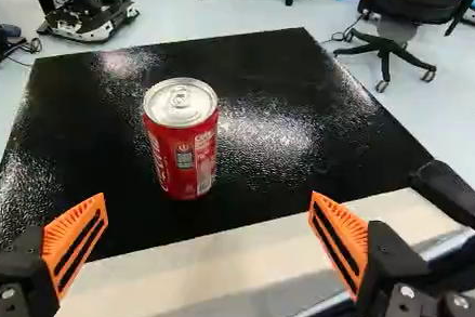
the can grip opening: 0.051 m
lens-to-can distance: 0.186 m
